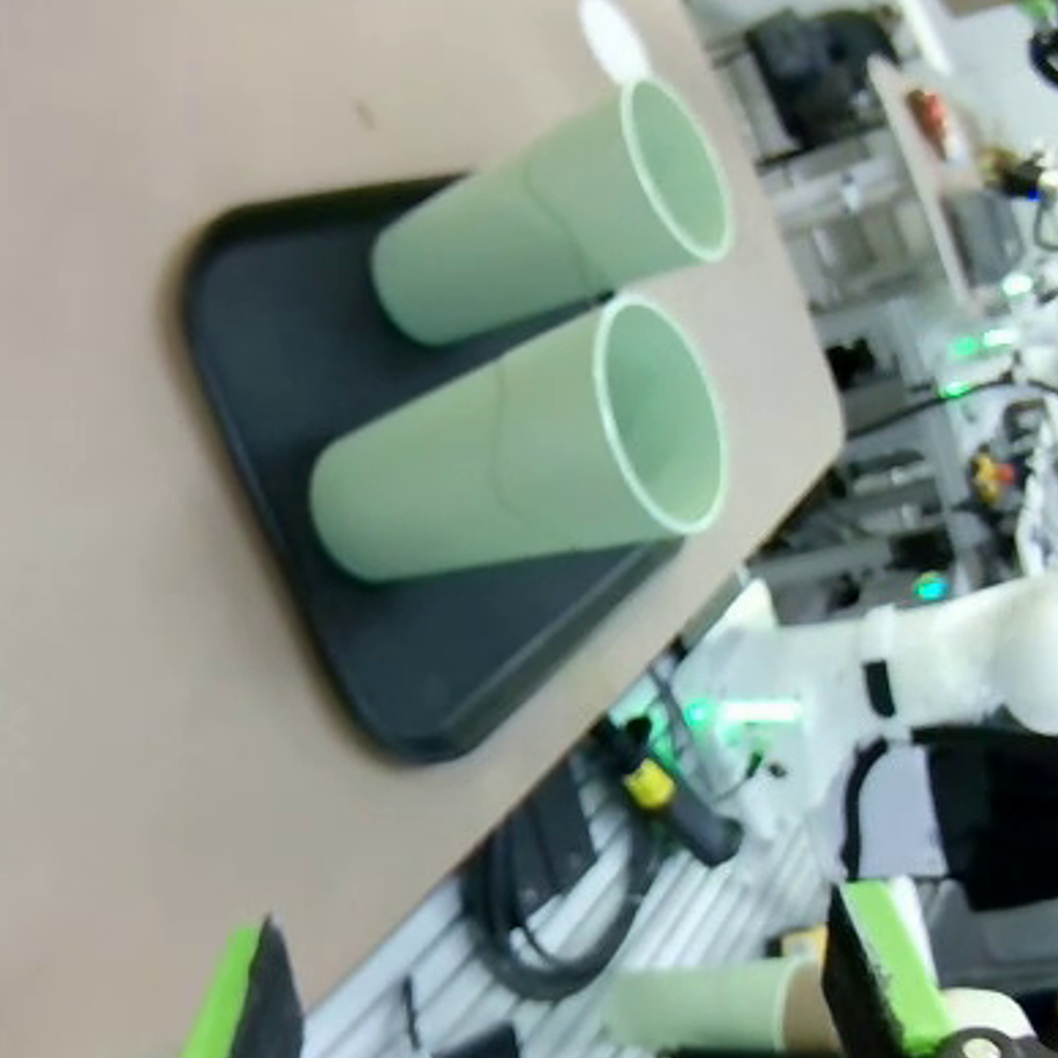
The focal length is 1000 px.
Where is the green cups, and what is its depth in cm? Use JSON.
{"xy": [519, 443], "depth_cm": 33.5}
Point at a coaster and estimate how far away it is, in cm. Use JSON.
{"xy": [614, 17], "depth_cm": 76.2}
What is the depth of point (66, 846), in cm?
31.0
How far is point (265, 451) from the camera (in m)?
0.406
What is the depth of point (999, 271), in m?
1.914
